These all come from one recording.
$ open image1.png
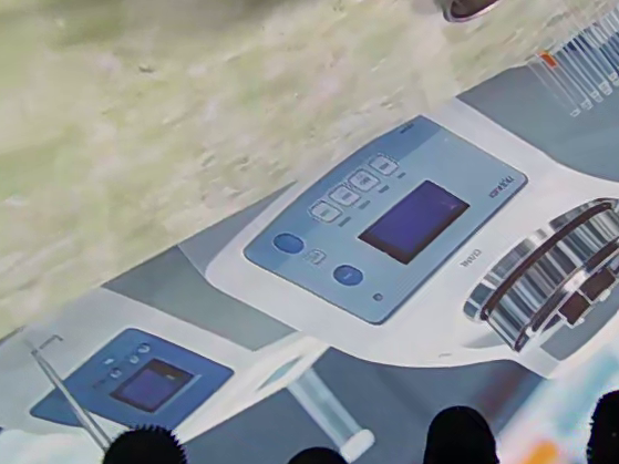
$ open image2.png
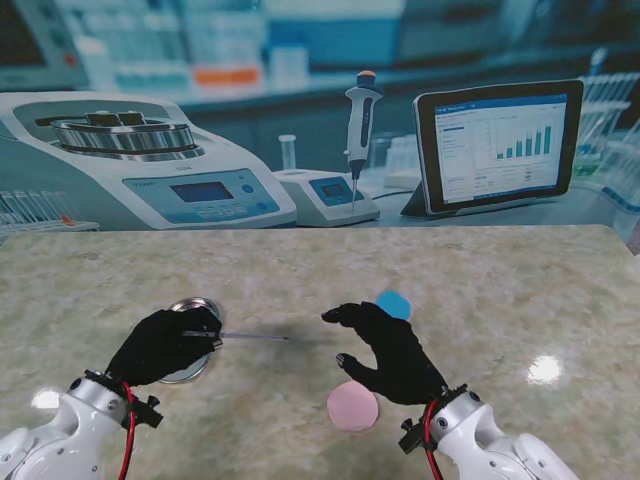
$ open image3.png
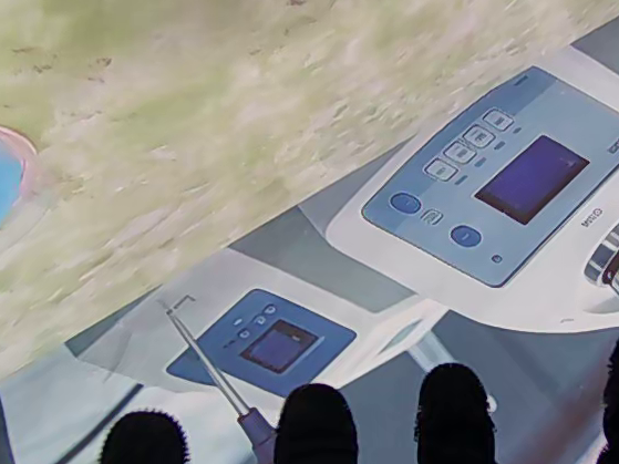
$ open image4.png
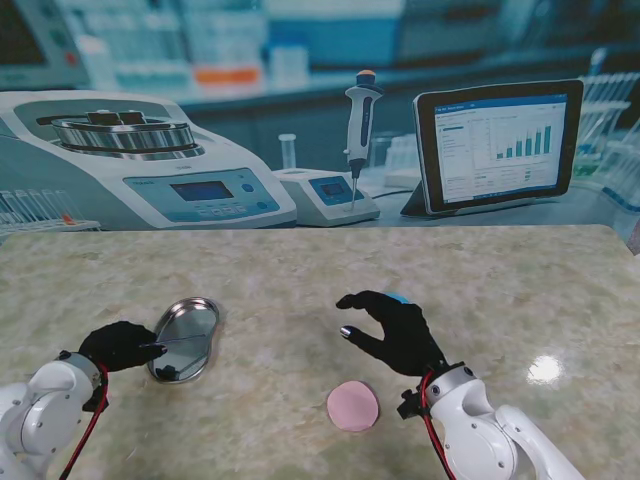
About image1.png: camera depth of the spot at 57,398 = 580 millimeters
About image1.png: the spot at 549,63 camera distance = 922 millimeters
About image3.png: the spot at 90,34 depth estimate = 233 millimeters
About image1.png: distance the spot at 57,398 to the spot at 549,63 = 798 millimeters
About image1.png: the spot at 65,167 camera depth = 370 millimeters
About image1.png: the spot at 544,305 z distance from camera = 707 millimeters
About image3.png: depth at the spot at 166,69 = 275 millimeters
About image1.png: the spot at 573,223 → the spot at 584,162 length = 119 millimeters
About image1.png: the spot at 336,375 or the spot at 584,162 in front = the spot at 336,375
